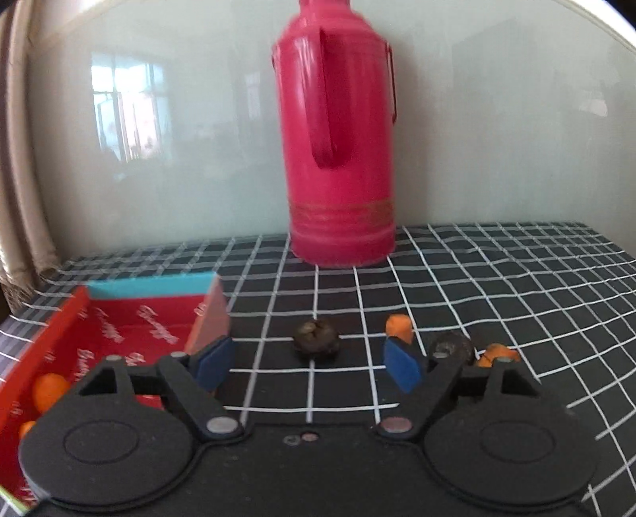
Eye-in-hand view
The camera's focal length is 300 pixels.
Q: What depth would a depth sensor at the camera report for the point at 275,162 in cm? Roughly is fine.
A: 45
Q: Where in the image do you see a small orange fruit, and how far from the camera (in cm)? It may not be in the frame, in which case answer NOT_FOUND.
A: 398,326, 23 cm
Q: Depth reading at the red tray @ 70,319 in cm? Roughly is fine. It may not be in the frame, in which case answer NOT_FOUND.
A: 22
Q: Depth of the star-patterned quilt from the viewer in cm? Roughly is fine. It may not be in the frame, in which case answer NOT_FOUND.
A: NOT_FOUND
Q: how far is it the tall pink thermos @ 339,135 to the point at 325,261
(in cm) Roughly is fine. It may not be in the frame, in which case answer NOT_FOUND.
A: 15
